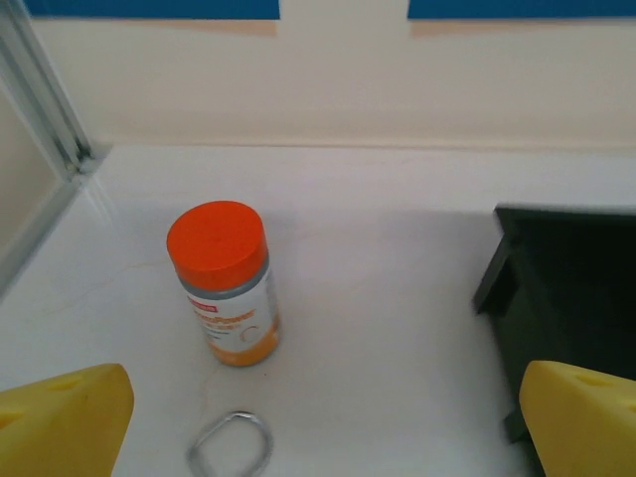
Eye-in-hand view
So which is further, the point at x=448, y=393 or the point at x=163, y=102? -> the point at x=163, y=102
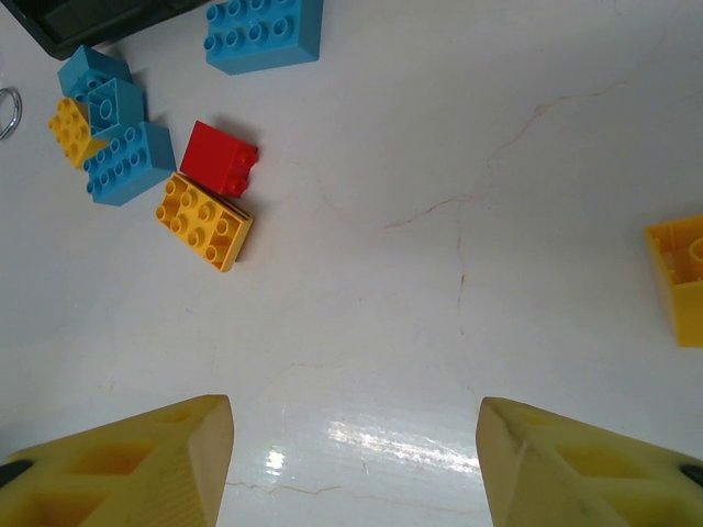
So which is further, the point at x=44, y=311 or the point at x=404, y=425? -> the point at x=44, y=311
